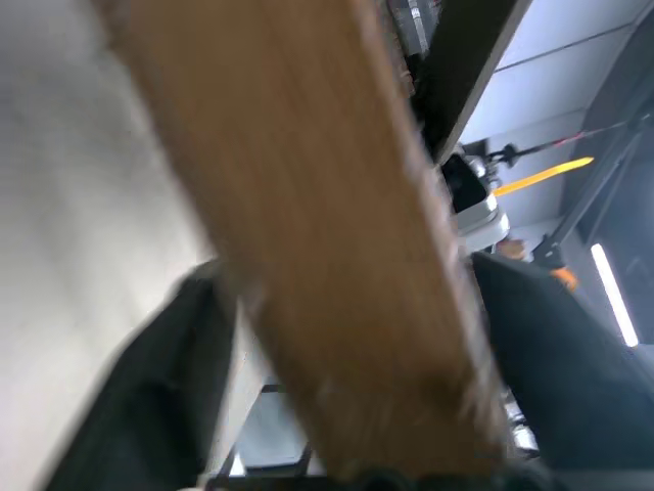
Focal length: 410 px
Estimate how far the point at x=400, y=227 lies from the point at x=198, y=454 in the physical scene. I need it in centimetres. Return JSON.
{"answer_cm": 5.0}
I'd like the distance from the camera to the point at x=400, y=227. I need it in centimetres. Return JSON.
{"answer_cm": 6.0}
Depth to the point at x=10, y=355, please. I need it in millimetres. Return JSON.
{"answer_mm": 126}
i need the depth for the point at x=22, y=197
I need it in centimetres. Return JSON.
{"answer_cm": 14.2}
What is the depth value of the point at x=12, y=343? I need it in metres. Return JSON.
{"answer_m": 0.127}
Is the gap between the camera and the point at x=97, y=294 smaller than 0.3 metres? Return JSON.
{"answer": true}
